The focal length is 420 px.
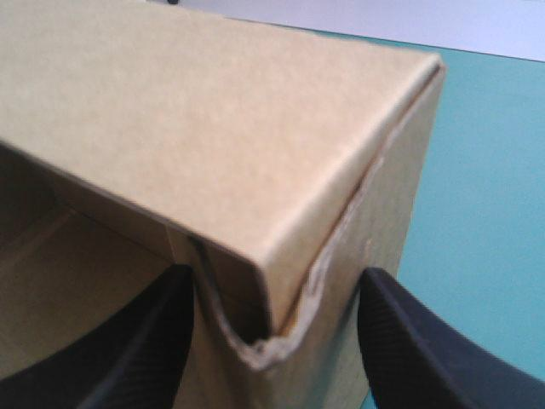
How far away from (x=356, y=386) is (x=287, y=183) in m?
0.146

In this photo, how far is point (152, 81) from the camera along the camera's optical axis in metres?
0.111

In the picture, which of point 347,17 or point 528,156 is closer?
point 528,156

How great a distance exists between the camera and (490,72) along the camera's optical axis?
37.1 cm

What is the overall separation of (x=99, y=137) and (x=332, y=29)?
0.407 metres

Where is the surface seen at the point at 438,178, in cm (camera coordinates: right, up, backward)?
(12.2, 0.5, -30.9)

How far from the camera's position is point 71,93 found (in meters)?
0.109

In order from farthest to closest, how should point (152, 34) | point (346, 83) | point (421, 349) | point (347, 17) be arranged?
point (347, 17) → point (152, 34) → point (346, 83) → point (421, 349)

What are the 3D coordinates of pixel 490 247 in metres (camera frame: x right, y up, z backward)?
(0.140, -0.040, -0.271)

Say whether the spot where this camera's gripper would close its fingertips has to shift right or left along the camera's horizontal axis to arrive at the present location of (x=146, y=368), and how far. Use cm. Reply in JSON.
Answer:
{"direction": "left", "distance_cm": 2.6}

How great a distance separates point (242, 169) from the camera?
0.274 feet

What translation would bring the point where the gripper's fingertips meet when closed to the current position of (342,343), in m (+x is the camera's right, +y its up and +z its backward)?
(0.020, -0.017, -0.007)

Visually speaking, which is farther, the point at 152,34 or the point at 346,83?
the point at 152,34

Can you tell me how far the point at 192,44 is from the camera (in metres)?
0.125

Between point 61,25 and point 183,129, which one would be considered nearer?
point 183,129

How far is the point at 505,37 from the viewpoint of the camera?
40.5 cm

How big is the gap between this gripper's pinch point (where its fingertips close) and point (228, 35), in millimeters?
79

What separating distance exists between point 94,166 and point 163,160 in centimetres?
1.4

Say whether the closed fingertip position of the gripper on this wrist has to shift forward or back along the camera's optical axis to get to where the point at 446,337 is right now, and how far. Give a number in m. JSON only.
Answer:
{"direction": "back", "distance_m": 0.039}

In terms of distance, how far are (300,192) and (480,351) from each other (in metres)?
0.045

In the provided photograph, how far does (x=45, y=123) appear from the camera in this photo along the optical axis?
10.0cm

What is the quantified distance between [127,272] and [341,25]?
34.6 centimetres

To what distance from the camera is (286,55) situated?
0.117 m

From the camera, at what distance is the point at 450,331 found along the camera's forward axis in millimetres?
86

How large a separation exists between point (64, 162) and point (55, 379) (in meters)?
0.043

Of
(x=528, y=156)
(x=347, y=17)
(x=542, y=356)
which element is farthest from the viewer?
(x=347, y=17)

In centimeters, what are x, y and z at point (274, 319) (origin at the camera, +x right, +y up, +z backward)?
(0.1, -2.5, -7.8)
